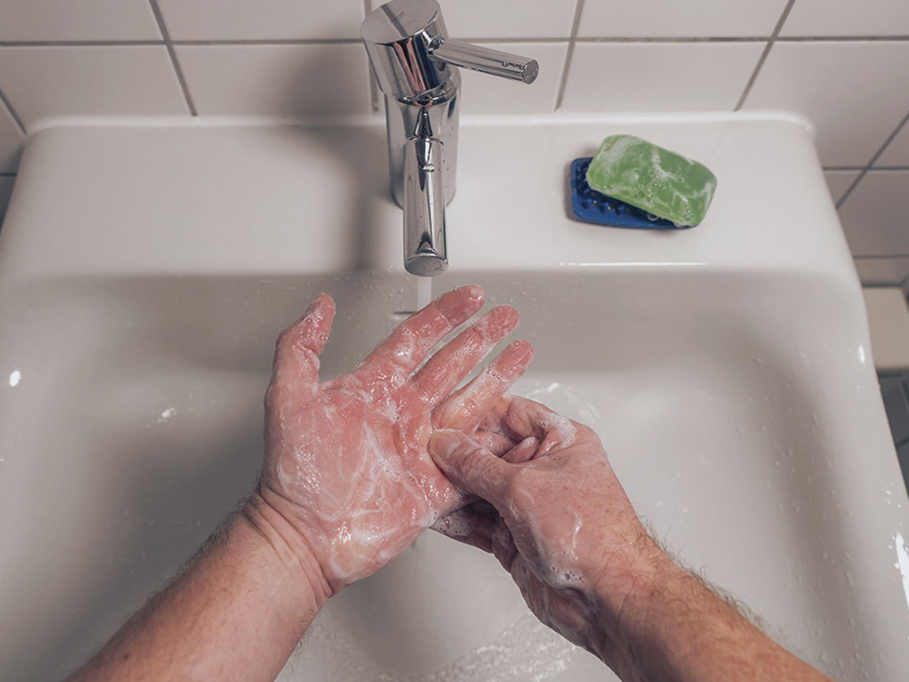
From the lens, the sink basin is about 21.1 inches away.
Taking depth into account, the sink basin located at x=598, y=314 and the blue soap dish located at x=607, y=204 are 3.2 inches apart.
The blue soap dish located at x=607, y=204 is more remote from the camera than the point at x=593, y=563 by 3.7 inches.
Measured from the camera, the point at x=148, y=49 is 19.8 inches away.
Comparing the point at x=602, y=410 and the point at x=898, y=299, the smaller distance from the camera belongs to the point at x=602, y=410.
